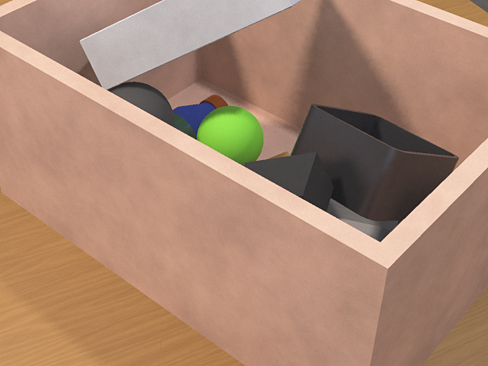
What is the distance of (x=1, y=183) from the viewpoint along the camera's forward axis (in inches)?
28.20

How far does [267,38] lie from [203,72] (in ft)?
0.363

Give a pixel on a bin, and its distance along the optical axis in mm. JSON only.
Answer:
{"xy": [372, 162], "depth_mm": 551}

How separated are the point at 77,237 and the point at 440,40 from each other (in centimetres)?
33.0

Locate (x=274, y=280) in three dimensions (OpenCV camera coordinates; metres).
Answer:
(0.019, 0.061, 0.509)

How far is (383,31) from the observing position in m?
0.670

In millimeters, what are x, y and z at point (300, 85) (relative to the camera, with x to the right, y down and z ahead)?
(52, -91, 767)

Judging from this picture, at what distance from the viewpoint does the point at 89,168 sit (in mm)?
595

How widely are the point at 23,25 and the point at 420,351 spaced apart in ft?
1.278

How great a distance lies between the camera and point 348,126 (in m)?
0.563

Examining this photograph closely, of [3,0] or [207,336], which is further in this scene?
[3,0]

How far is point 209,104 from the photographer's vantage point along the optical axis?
2.507ft

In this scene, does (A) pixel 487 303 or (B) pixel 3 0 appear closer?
(A) pixel 487 303

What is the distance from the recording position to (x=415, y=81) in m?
0.674

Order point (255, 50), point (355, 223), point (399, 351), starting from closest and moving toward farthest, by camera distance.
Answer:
point (399, 351)
point (355, 223)
point (255, 50)

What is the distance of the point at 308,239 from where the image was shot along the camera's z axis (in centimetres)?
46.4

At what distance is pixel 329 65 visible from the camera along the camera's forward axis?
0.729 m

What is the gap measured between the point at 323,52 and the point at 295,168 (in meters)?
0.211
